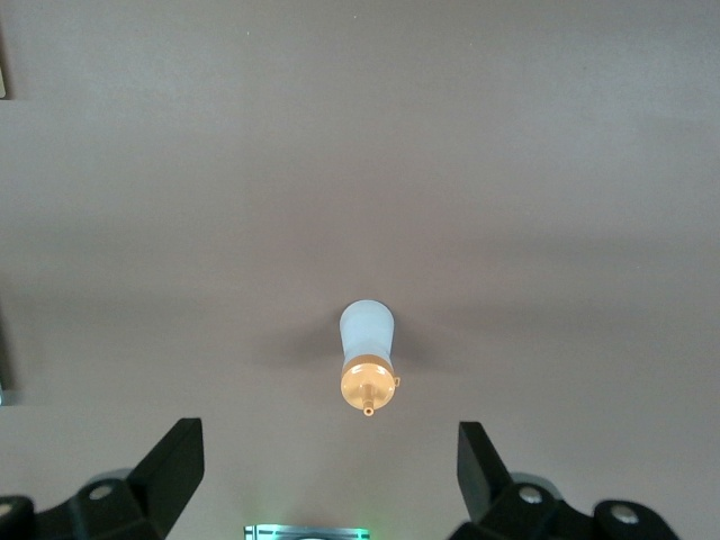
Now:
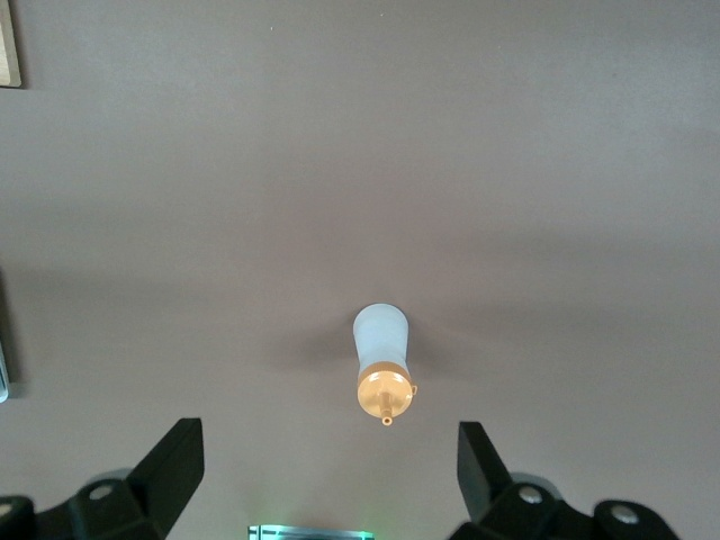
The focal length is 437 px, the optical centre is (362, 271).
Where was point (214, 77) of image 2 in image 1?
[194, 82]
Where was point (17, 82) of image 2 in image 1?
[1, 93]
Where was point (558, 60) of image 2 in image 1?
[529, 55]
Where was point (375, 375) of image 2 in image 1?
[357, 367]
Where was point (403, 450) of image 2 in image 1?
[394, 445]
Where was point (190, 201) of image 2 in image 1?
[175, 205]
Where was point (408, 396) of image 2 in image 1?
[391, 388]
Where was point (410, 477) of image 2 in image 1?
[402, 472]
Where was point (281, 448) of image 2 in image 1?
[274, 447]
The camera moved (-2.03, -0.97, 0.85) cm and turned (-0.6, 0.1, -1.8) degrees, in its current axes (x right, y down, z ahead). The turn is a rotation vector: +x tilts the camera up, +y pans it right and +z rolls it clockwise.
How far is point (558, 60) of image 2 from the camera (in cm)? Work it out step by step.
In image 1: (529, 55)
Lens distortion: small
Without the rotation = (529, 55) rotated by (0.6, -0.1, 1.8) degrees = (536, 55)
Shift in x = 536 - 558 = -22 px
Pixels from centre = 536 - 362 = 174 px
Depth = (focal length · move right - pixels from centre · move ahead) / shift = (437 · (-2.03) - 174 · 0.85) / (-22) = (-887.11 - 147.9) / (-22) = -1035.01 / (-22) = 47.0 cm
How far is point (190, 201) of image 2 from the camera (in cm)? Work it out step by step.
In image 1: (175, 205)
Lens distortion: small
Without the rotation = (175, 205) rotated by (0.6, -0.1, 1.8) degrees = (176, 194)
Shift in x = 176 - 190 = -14 px
Pixels from centre = 176 - 362 = -186 px
Depth = (focal length · move right - pixels from centre · move ahead) / shift = (437 · (-2.03) - (-186) · 0.85) / (-14) = (-887.11 - (-158.1)) / (-14) = -729.01 / (-14) = 52.1 cm
